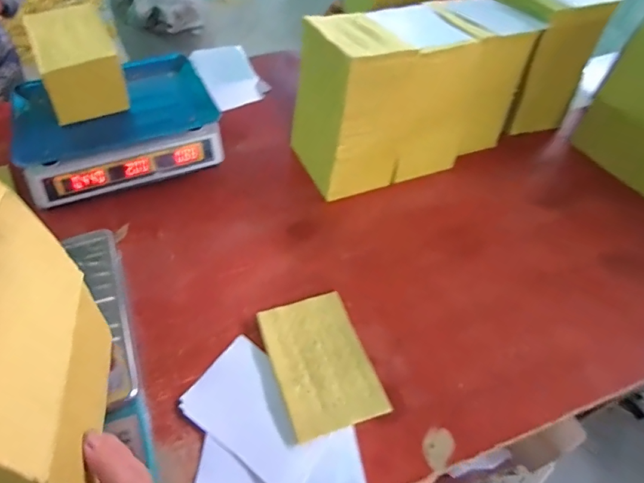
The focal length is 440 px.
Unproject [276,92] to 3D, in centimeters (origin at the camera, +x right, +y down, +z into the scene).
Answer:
(-10.6, -33.2, 95.2)

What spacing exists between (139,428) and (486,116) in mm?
703

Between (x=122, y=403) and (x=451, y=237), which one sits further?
(x=451, y=237)

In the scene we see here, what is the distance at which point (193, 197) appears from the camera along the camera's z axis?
706mm

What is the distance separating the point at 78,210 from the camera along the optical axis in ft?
2.138

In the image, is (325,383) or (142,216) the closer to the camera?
(325,383)

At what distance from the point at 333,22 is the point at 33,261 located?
54.8cm

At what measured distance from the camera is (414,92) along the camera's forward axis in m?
0.678

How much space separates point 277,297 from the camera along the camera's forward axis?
0.623m

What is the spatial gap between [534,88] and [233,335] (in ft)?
2.233

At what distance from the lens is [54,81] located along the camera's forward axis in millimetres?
576

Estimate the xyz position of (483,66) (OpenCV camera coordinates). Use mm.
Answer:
(242, -274, 712)

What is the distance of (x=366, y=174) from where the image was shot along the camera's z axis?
74.6 centimetres

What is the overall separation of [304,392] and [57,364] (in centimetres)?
30.6

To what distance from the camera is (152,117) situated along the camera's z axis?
69.7 centimetres

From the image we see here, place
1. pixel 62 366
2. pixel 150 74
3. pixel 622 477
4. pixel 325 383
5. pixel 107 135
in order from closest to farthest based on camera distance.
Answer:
pixel 62 366 < pixel 325 383 < pixel 107 135 < pixel 150 74 < pixel 622 477

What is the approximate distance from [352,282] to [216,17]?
2259 mm

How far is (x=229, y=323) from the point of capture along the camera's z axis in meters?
0.591

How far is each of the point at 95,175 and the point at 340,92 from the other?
0.400 m

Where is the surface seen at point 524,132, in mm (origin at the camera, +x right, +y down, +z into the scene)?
(377, -214, 910)

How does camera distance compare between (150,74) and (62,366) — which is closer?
(62,366)

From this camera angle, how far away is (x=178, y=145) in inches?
27.26

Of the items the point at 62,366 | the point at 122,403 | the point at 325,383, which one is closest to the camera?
the point at 62,366
